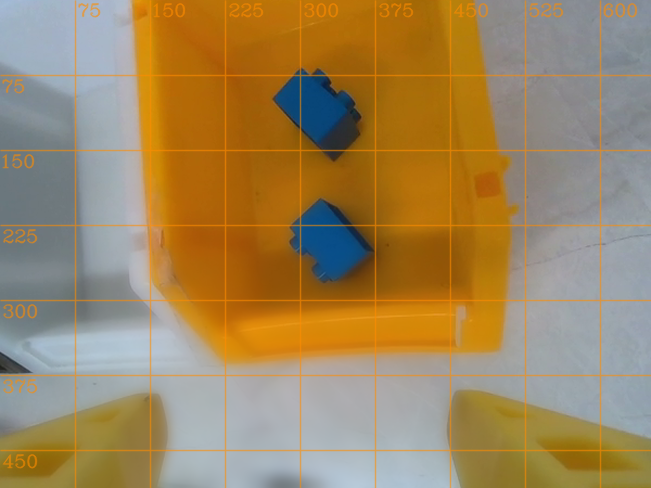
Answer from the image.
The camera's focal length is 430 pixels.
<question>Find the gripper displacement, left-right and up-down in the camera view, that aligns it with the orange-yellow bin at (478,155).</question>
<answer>Roughly 51 mm to the right and 44 mm up.</answer>
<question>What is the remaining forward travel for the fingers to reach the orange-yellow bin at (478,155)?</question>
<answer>Estimated 56 mm.</answer>
